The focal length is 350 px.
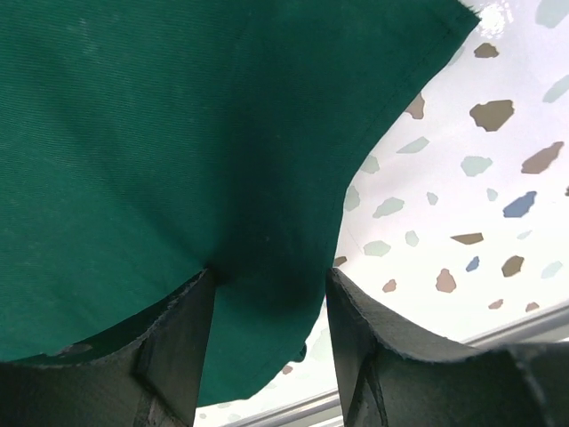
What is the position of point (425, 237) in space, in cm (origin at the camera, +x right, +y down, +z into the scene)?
(7.6, 1.2, 19.4)

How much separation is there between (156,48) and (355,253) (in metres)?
0.143

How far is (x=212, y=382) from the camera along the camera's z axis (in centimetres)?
19.3

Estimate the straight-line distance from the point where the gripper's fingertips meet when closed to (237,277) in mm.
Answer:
18

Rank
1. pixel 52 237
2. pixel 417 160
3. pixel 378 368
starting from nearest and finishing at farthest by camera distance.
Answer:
pixel 378 368 → pixel 52 237 → pixel 417 160

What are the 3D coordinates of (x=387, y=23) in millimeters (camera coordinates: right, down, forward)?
(38, -76, 135)

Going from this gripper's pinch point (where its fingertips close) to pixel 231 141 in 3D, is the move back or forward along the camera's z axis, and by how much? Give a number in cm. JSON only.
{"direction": "back", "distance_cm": 2.3}

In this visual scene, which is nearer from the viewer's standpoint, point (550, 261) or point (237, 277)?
point (237, 277)

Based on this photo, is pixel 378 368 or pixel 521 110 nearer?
pixel 378 368

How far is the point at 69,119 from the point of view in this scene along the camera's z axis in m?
0.110

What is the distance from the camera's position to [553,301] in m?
0.221

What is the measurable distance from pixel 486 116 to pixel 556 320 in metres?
0.162

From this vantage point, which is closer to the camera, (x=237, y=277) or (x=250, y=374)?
(x=237, y=277)

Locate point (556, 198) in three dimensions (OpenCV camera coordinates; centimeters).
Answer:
(14.2, -0.9, 18.3)

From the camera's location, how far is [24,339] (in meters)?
0.162

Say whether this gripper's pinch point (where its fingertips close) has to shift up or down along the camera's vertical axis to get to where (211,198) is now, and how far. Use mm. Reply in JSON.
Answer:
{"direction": "up", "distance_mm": 31}

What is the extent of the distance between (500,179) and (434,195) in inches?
1.33

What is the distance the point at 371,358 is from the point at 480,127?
13.4 centimetres

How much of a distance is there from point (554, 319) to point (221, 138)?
249mm

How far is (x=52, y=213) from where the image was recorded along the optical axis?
0.436ft

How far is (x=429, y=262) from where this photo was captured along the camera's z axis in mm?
204

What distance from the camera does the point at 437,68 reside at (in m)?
0.148

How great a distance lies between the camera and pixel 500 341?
241 millimetres

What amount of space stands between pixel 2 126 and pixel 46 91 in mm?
21

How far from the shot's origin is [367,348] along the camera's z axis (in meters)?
0.079

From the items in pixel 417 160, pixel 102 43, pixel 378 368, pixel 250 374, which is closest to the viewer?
pixel 378 368

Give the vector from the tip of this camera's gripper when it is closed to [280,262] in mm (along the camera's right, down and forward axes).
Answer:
(4, -3, 8)
